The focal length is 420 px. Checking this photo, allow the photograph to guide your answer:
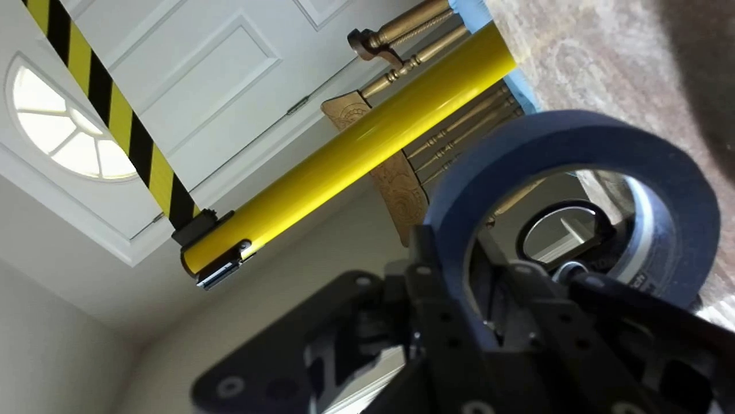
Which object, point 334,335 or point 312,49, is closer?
point 334,335

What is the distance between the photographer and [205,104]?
1.74 meters

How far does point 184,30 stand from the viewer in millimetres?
1584

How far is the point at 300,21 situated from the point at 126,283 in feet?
5.22

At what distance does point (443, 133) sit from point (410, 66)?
22.8cm

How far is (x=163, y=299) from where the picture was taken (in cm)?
226.3

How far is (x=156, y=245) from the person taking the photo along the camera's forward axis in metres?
2.08

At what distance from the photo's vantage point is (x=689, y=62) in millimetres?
149

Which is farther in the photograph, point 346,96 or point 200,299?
point 200,299

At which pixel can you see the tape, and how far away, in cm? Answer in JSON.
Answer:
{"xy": [574, 137], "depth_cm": 13.6}

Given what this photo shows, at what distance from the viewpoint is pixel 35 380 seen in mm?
1883

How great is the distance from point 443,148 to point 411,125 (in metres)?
0.77

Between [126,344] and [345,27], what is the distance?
2.06 metres

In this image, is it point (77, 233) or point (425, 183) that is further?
point (77, 233)

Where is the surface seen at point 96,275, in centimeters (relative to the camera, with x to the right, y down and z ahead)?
(-139.3, 34.1, 213.8)

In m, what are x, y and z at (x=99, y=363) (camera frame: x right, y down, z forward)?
(-1.393, 0.794, 2.165)

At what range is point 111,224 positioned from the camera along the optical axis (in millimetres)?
2006

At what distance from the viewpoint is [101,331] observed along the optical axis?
2.27 metres
